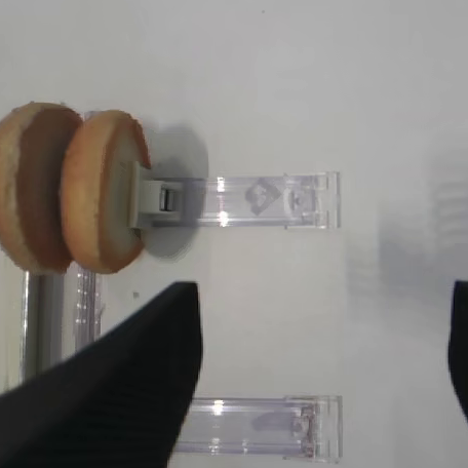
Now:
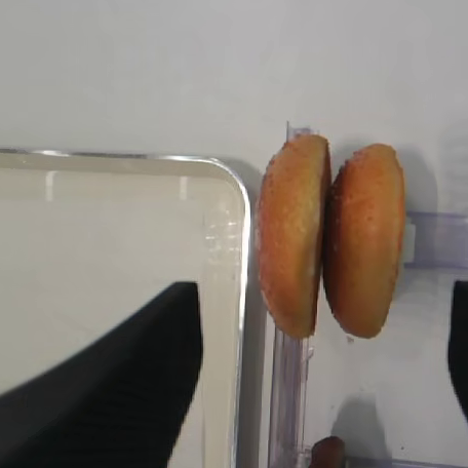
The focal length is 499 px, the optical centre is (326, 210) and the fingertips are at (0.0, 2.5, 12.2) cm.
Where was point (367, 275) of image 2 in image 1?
[75, 210]
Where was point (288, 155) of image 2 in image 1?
[8, 115]
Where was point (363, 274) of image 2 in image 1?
[72, 209]
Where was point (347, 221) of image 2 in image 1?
[64, 168]
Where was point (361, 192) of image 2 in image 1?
[75, 144]
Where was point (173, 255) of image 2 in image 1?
out of view
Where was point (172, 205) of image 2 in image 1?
out of view
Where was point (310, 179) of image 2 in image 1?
[12, 129]
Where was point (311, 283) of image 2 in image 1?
[15, 215]
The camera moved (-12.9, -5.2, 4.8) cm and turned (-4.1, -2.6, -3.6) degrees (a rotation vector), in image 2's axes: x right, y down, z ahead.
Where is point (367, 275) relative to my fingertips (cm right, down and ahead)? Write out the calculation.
Same point in image 1: (75, 210)
Lens distortion: small
Corrected for the turn = (75, 210) rotated by (4.1, 2.6, 3.6) degrees = (103, 160)
Disparity in x = 103 − 367 = -264 px
Pixels from centre = 103 − 326 = -223 px
Depth = (focal length × move right − pixels from centre × move ahead) / disparity = (499 × (-12.9) − (-223) × 4.8) / (-264) = (-6437.1 − (-1070.4)) / (-264) = -5366.7 / (-264) = 20.3 cm
Right of the camera = (x − centre x) × depth / focal length = (367 − 326) × 20.3 / 499 = 1.7 cm
Down from the camera = (y − centre y) × depth / focal length = (275 − 210) × 20.3 / 499 = 2.6 cm
Offset = (right, down, depth) − fingertips = (1.7, 2.6, 20.3) − (0.0, 2.5, 12.2) = (1.7, 0.1, 8.1) cm
Between the fingers? no
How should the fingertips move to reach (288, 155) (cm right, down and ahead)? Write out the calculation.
Same point in image 1: (8, 115)
Lens distortion: small
Corrected for the turn = (8, 115) rotated by (4.1, 2.6, 3.6) degrees = (41, 62)
Disparity in x = 41 − 288 = -247 px
Pixels from centre = 41 − 326 = -285 px
Depth = (focal length × move right − pixels from centre × move ahead) / disparity = (499 × (-12.9) − (-285) × 4.8) / (-247) = (-6437.1 − (-1368)) / (-247) = -5069.1 / (-247) = 20.5 cm
Right of the camera = (x − centre x) × depth / focal length = (288 − 326) × 20.5 / 499 = -1.6 cm
Down from the camera = (y − centre y) × depth / focal length = (155 − 210) × 20.5 / 499 = -2.3 cm
Offset = (right, down, depth) − fingertips = (-1.6, -2.3, 20.5) − (0.0, 2.5, 12.2) = (-1.6, -4.8, 8.3) cm
Between the fingers? no
